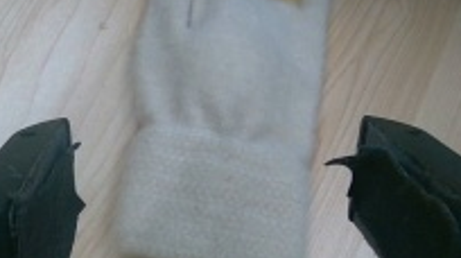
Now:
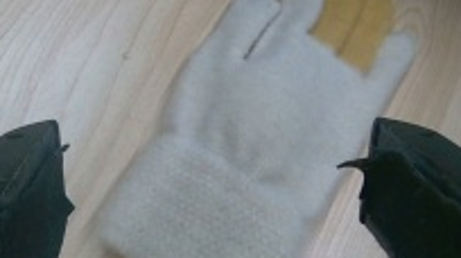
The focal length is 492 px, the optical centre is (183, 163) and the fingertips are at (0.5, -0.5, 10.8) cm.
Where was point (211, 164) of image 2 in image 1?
[201, 140]
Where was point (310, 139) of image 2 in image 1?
[280, 82]
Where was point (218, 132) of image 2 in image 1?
[195, 107]
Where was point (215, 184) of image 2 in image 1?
[213, 158]
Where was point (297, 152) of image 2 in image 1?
[273, 99]
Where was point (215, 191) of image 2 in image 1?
[215, 164]
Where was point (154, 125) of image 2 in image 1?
[128, 107]
